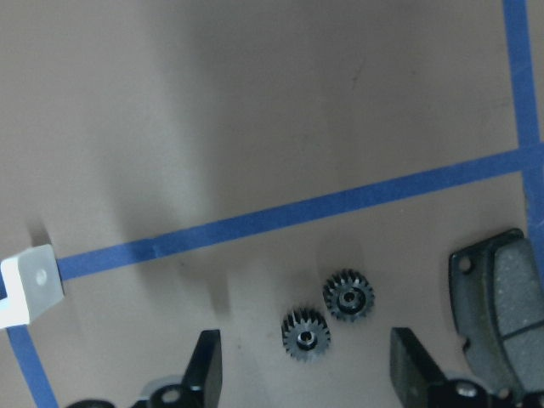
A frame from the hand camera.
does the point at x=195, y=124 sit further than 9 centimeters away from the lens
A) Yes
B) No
A)
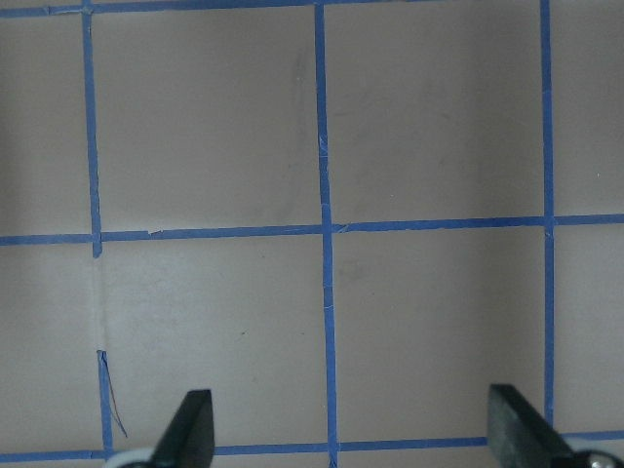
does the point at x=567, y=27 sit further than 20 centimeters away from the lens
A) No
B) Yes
B)
